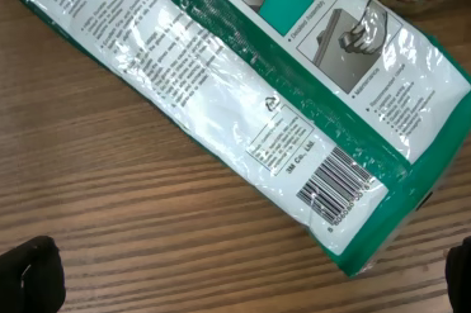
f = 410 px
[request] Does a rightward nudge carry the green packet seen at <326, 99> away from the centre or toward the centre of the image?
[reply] away from the centre
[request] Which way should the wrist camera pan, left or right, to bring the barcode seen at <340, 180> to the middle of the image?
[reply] right
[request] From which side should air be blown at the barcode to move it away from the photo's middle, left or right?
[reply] left
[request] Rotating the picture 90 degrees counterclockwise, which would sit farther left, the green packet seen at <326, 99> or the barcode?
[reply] the green packet
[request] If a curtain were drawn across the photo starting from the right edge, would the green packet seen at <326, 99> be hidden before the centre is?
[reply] yes
